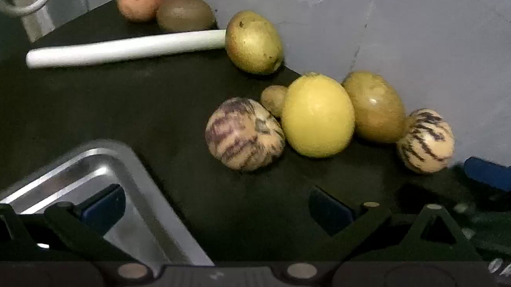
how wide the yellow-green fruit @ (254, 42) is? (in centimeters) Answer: 5.2 centimeters
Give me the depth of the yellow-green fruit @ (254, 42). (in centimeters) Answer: 24.6 centimeters
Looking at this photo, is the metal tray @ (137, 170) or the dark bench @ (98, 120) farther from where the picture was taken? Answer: The dark bench
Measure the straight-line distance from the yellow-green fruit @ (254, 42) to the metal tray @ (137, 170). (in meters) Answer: 0.144 meters
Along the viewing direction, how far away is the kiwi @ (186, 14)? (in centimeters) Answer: 29.2 centimeters
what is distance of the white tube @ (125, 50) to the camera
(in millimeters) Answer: 281 millimeters
